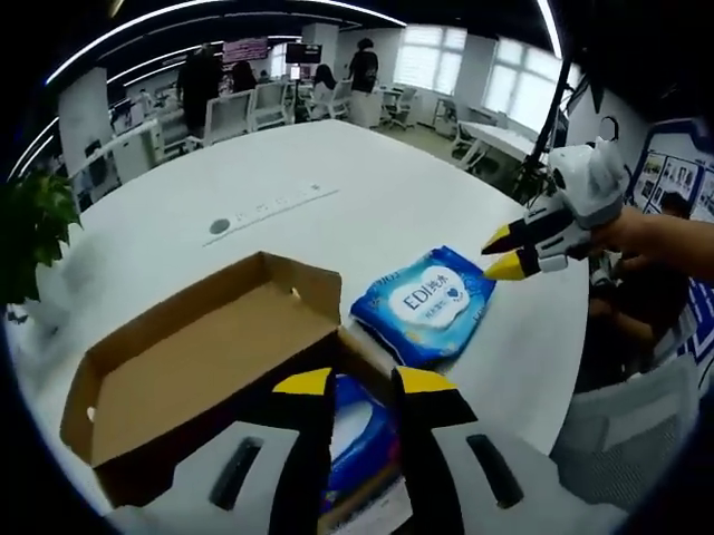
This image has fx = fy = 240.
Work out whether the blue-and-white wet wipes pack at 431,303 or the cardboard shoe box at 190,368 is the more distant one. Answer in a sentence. Of the blue-and-white wet wipes pack at 431,303 and the cardboard shoe box at 190,368, the one farther from the camera is the blue-and-white wet wipes pack.
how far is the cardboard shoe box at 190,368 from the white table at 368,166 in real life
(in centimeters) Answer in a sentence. The Euclidean distance from the white table at 368,166 to the cardboard shoe box at 190,368 measures 57.5 centimeters.
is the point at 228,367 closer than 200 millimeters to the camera Yes.
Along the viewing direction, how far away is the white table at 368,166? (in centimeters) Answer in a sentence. The distance between the lens and the white table at 368,166 is 57.8 centimeters.
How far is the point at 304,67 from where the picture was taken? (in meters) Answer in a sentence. The range from the camera to the point at 304,67 is 2.604 meters.
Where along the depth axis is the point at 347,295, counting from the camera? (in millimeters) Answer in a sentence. The point at 347,295 appears at a camera distance of 293 millimeters.
